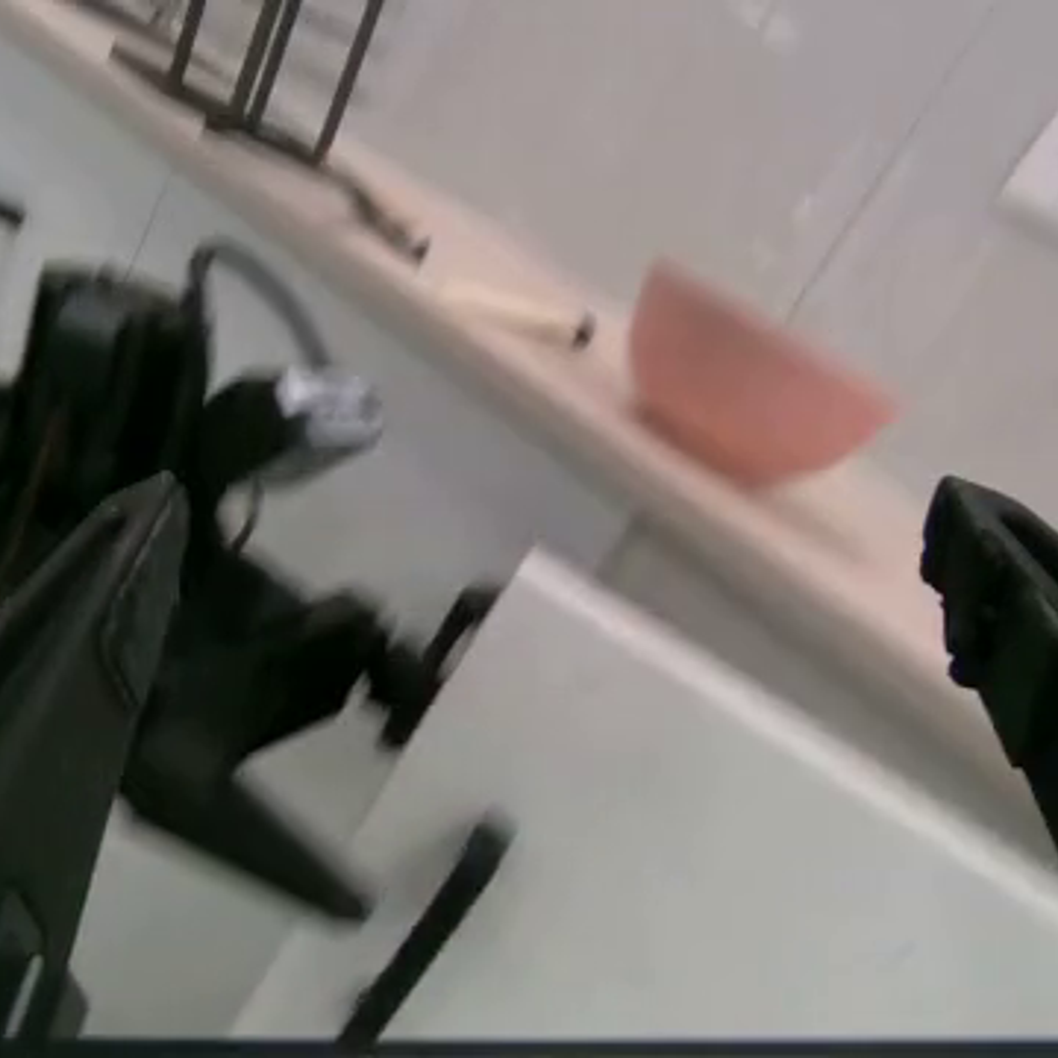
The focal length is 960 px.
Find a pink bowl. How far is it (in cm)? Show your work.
Pixel: (750, 398)
Edges: (629, 327), (841, 454)
Size in pixels = √((841 − 629)² + (454 − 327)²) = 247 px
True size ≈ 11.8 cm
Distance from the camera = focal length × true size / size in pixels = 960 × 11.8 / 247 = 45.9 cm
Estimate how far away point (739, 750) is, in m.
0.26
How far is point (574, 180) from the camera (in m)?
1.10
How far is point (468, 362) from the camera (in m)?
0.45
